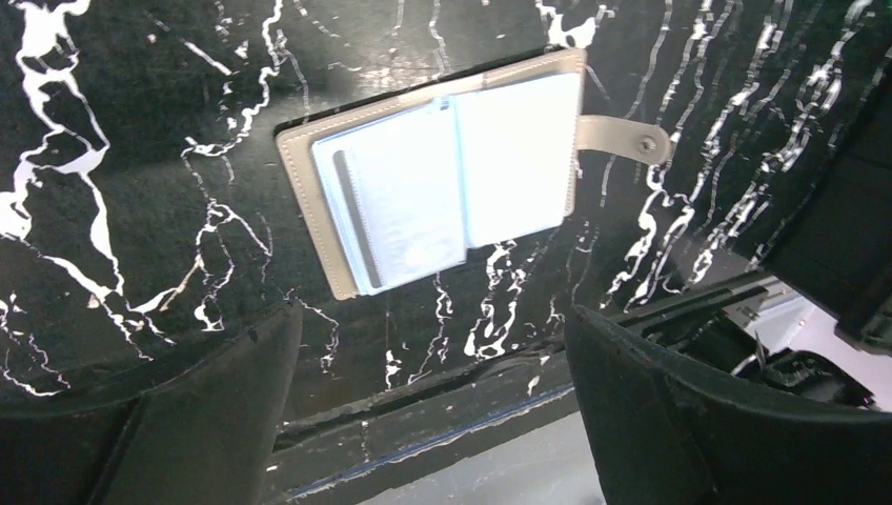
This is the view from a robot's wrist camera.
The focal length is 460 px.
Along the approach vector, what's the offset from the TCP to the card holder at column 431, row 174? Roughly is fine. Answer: That'd be 0.09 m.
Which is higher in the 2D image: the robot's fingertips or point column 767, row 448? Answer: The robot's fingertips are higher in the 2D image.
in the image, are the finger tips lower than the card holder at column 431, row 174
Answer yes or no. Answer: Yes.
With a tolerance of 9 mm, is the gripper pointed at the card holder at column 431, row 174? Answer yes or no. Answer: no
